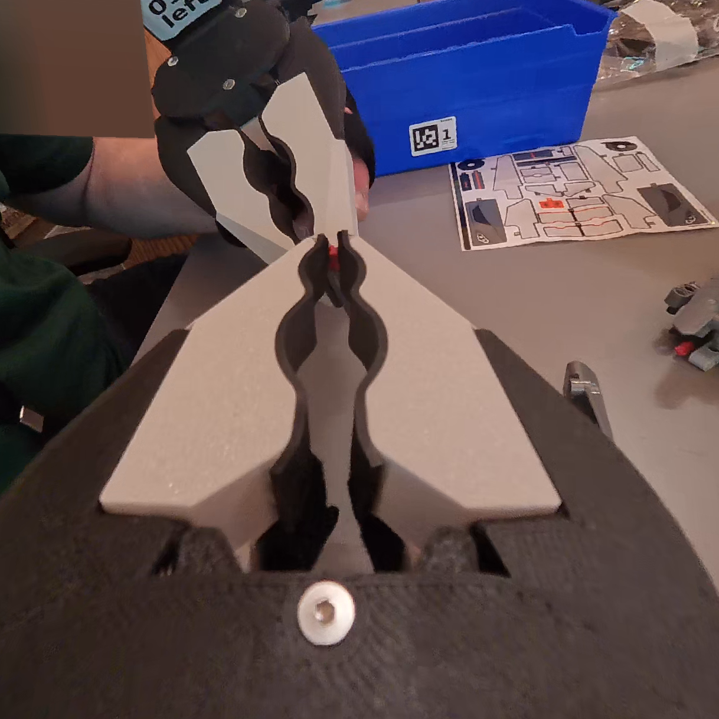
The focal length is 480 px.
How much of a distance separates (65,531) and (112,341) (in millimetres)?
348

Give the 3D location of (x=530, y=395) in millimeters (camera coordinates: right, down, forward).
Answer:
(29, 5, 85)

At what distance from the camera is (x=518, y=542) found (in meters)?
0.07

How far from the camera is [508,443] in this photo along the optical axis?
77mm

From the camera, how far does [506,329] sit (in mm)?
279

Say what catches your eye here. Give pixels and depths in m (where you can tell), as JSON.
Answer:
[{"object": "red axle", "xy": [333, 257]}, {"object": "sticker sheet", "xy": [574, 190], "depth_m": 0.362}]

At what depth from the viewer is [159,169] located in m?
0.34

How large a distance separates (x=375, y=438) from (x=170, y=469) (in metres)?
0.03

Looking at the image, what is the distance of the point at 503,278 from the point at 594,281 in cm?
5.2

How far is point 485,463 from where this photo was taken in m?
0.07

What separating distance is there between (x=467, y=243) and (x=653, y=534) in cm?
29.6

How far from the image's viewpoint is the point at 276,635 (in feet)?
0.17

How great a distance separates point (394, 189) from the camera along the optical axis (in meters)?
0.41

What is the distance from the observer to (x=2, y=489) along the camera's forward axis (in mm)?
233

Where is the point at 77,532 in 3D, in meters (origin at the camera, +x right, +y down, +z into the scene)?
(-0.036, 0.021, 0.063)
